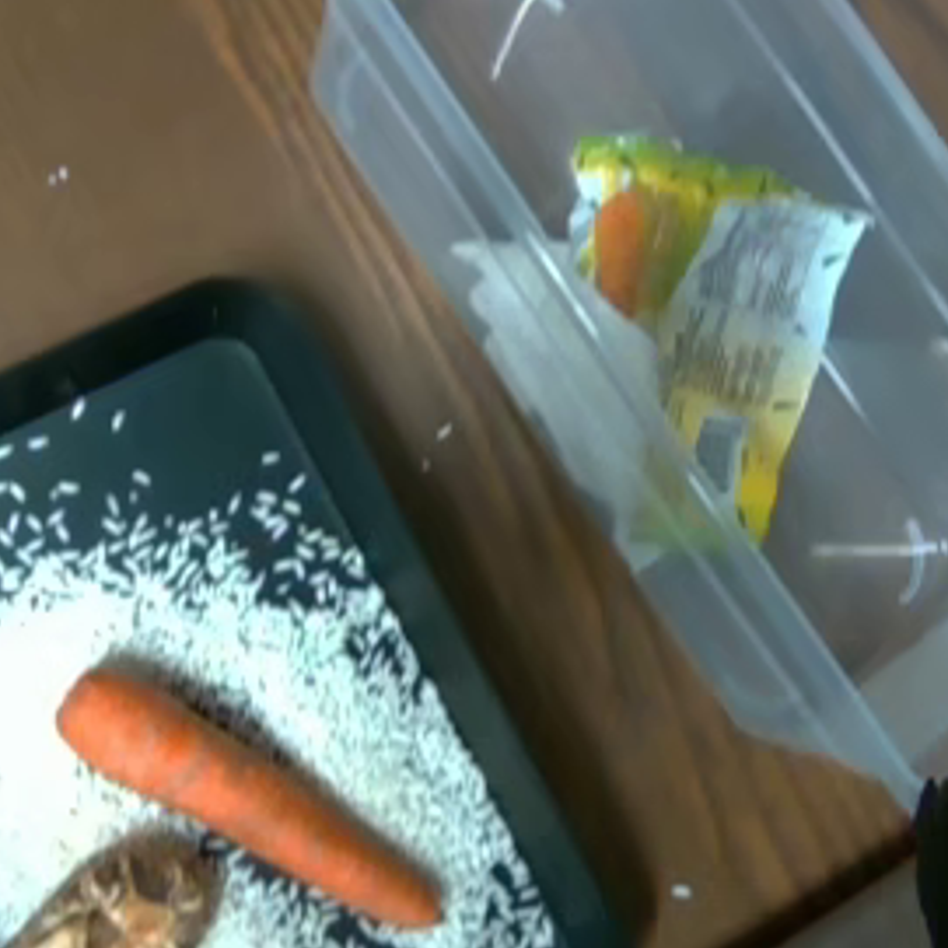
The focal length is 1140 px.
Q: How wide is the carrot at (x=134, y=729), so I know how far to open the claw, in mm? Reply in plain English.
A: From the image, the width of the carrot at (x=134, y=729) is estimated at 24 millimeters.
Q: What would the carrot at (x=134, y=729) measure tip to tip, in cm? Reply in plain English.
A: From one end to the other, the carrot at (x=134, y=729) is roughly 13.2 centimeters.
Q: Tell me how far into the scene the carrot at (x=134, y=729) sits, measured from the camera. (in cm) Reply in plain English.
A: From the viewpoint of this photo, the carrot at (x=134, y=729) is 33.2 centimeters away.
